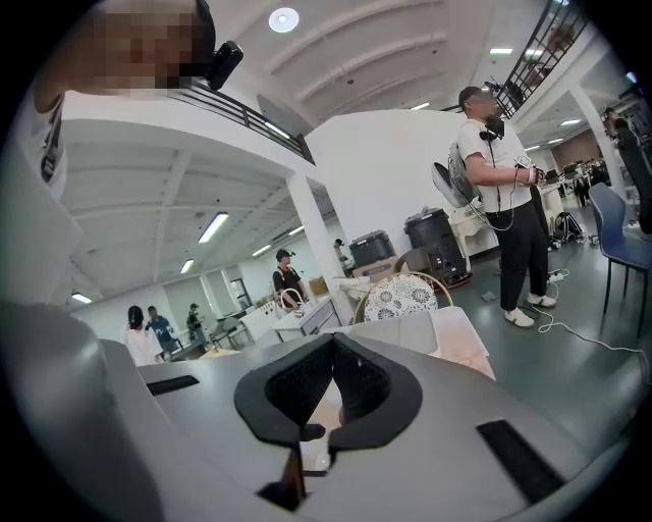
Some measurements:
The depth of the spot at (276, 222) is 14.3 feet.
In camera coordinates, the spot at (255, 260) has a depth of 16.3 feet.
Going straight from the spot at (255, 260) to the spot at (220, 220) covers 9.6 feet.
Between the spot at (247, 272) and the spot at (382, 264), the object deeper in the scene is the spot at (247, 272).
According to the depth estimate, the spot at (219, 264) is 13.7 feet from the camera.
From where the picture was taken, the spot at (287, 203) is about 11.6 feet away.
